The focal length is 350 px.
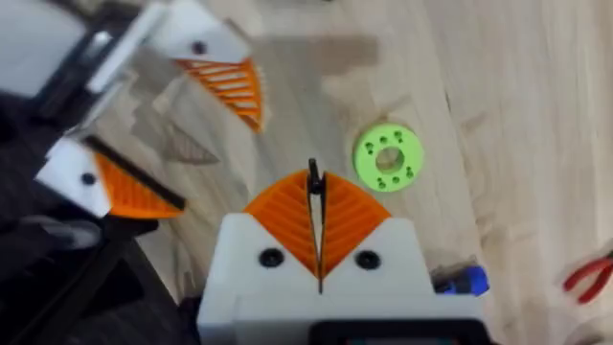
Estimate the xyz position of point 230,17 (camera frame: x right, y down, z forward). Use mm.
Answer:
(-89, -166, 388)

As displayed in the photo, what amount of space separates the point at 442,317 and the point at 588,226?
0.59 metres

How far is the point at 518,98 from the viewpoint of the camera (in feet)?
1.50

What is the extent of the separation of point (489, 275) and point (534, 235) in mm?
92

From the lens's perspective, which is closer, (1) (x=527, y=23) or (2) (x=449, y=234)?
(1) (x=527, y=23)

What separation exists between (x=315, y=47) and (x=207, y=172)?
0.20 metres

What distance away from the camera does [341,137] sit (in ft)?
1.47

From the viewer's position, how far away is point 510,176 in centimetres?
49.6

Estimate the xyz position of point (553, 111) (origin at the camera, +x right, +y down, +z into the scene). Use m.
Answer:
(0.325, -0.075, 0.469)

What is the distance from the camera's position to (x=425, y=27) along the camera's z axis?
41.4cm

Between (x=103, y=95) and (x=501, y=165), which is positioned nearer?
(x=103, y=95)

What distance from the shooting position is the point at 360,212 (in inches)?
6.66

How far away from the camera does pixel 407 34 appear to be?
0.41 metres

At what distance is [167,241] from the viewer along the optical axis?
47.1 centimetres

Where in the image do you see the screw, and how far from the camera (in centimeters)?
(313, 180), 18.6 centimeters

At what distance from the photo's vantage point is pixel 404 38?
1.366ft

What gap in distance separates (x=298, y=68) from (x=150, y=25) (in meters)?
0.22

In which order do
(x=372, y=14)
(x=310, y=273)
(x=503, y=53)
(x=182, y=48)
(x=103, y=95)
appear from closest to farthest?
(x=310, y=273)
(x=182, y=48)
(x=103, y=95)
(x=372, y=14)
(x=503, y=53)
